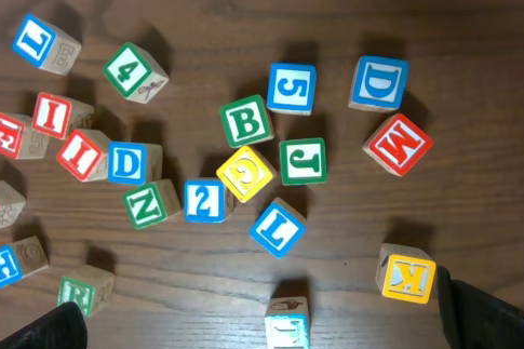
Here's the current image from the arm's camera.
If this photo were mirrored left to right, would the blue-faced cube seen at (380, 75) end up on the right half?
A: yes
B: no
B: no
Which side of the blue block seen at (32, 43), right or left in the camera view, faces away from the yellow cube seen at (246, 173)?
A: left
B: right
A: left
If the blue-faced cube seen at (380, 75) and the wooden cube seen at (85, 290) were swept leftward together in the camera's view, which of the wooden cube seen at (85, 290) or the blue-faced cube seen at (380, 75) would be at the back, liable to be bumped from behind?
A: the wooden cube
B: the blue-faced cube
B: the blue-faced cube
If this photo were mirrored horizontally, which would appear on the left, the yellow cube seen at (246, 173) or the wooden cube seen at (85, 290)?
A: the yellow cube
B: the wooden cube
A: the yellow cube
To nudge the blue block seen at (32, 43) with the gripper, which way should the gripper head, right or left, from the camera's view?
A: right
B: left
B: left
